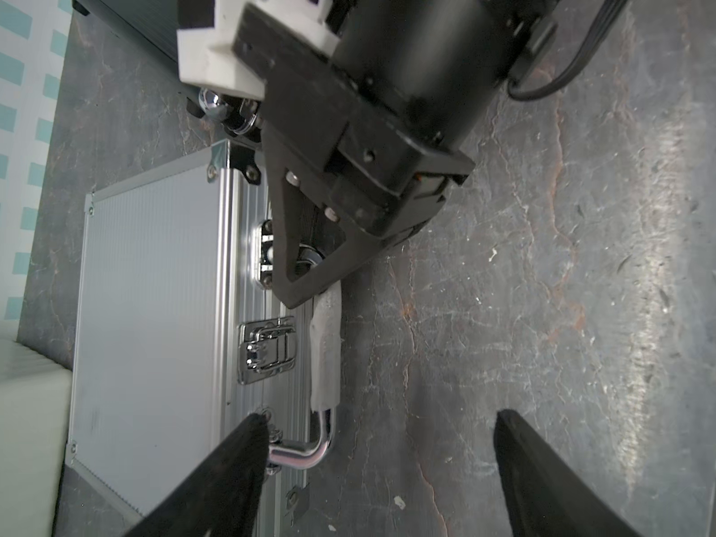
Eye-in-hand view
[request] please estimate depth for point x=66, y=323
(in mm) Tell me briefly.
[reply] Point x=66, y=323 appears at a camera distance of 391 mm.
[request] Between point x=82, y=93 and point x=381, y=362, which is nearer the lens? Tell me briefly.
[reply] Looking at point x=381, y=362 and point x=82, y=93, what sits nearer the lens is point x=381, y=362.
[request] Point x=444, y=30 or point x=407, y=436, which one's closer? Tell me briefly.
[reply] Of the two, point x=407, y=436 and point x=444, y=30, the one nearest the camera is point x=444, y=30.
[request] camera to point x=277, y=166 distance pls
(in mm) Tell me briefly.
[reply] The depth of point x=277, y=166 is 122 mm.
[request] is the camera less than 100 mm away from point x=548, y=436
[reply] No
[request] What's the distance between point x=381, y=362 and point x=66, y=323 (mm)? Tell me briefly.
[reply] Point x=381, y=362 and point x=66, y=323 are 407 mm apart.
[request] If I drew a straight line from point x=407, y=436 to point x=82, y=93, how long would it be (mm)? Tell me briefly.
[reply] Measured in 3D, the distance from point x=407, y=436 to point x=82, y=93 is 542 mm.
